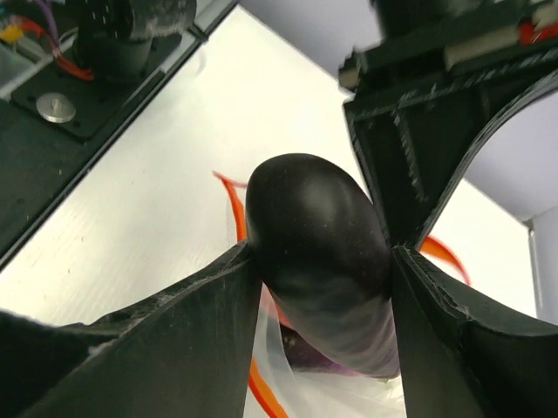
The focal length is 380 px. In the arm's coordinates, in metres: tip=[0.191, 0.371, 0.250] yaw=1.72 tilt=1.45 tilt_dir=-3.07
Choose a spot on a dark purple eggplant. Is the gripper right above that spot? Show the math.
Dark purple eggplant: pixel (315, 235)
Going straight down, the gripper lands at: (167, 350)
Error right in the picture ~ -0.026 m, ignoring height (the point only appears right of the landing spot because of the viewpoint)
Error up in the picture ~ -0.014 m, ignoring height (the point only appears above the landing spot because of the viewpoint)
Picture right, in the arm's axes = (cos(yaw), sin(yaw)) = (cos(1.72), sin(1.72)) = (-0.149, 0.989)
Picture up, in the arm's axes = (-sin(yaw), cos(yaw)) = (-0.989, -0.149)
Move = error right * picture right + error up * picture up = -0.026 * (-0.149, 0.989) + (-0.014) * (-0.989, -0.149) = (0.018, -0.024) m
Target = tip + move = (0.191, 0.371) + (0.018, -0.024) = (0.209, 0.347) m
Distance to move = sqrt(0.018**2 + (-0.024)**2) = 0.030 m
Lined up (within 0.02 m)? 0.030 >= 0.02, so no
